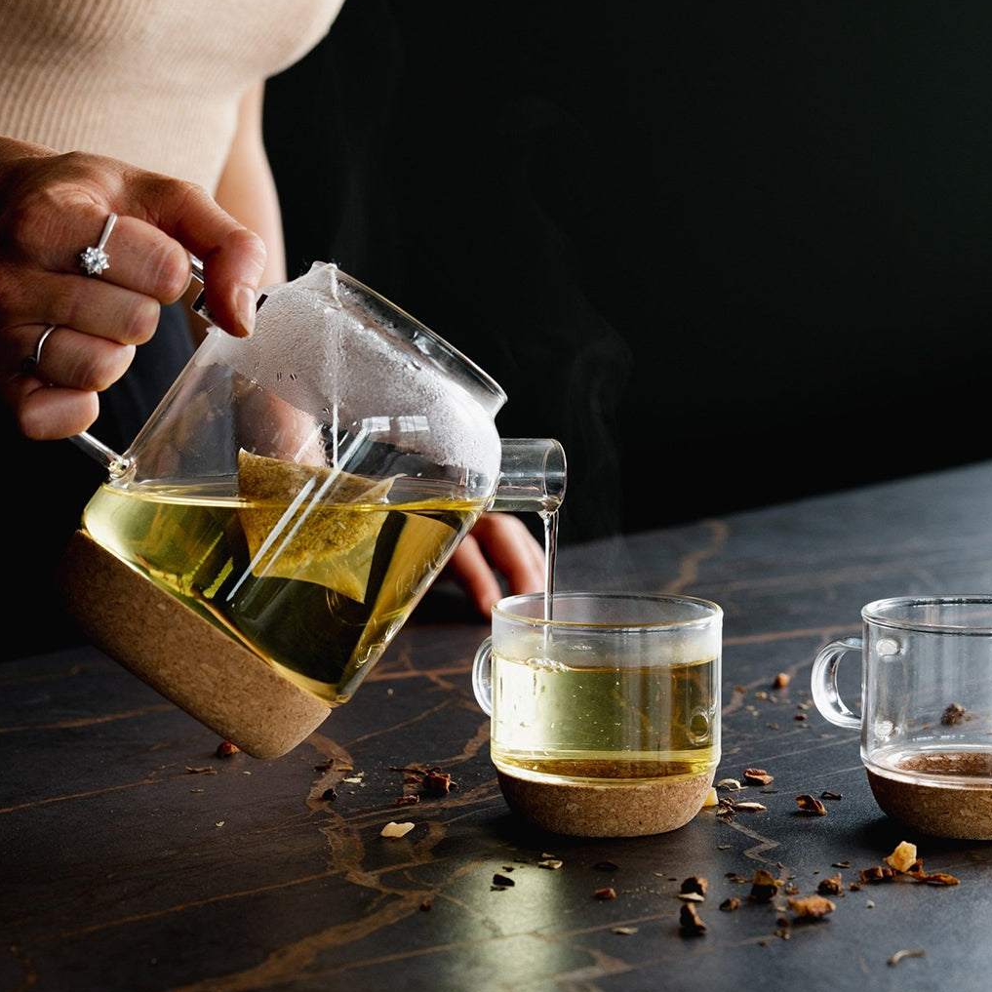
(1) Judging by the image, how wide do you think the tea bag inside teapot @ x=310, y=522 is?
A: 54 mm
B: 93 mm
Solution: A
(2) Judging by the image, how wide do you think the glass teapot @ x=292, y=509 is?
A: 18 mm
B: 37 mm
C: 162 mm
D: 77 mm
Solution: C
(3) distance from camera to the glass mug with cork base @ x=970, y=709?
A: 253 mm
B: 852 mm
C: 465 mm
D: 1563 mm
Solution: B
